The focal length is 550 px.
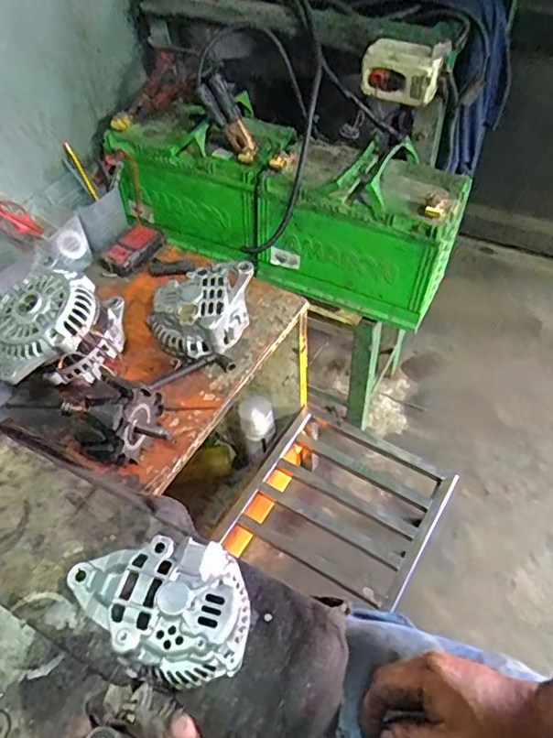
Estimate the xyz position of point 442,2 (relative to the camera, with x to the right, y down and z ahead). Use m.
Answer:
(0.243, -0.536, 0.809)

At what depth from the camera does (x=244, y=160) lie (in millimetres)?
884

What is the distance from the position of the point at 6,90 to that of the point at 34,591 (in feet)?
2.34

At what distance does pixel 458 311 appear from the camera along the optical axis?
148.3cm

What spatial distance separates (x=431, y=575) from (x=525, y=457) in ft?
1.12

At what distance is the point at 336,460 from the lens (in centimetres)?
100.2

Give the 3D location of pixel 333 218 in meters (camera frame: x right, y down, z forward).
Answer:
(0.087, -0.230, 0.845)

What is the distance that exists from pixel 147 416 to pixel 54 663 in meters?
0.28

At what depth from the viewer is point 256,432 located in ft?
3.47

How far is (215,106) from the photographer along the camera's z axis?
2.800 feet

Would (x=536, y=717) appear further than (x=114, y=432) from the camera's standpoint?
No

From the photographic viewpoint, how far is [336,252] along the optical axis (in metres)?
0.89

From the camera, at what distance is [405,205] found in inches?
31.75

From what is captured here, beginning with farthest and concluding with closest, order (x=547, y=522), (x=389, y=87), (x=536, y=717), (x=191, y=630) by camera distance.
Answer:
(x=547, y=522)
(x=389, y=87)
(x=191, y=630)
(x=536, y=717)

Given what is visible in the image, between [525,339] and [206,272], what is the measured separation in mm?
960

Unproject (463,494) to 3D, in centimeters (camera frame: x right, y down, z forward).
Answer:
(39.0, 26.2, 115.3)

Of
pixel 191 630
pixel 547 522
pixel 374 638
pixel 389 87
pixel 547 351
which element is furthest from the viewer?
pixel 547 351

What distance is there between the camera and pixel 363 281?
90.1cm

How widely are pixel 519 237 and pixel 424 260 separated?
2.943 ft

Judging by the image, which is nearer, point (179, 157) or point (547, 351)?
point (179, 157)

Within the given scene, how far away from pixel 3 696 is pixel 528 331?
1.37 meters

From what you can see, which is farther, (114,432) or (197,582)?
(114,432)

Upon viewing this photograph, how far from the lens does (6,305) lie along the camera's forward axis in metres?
0.71
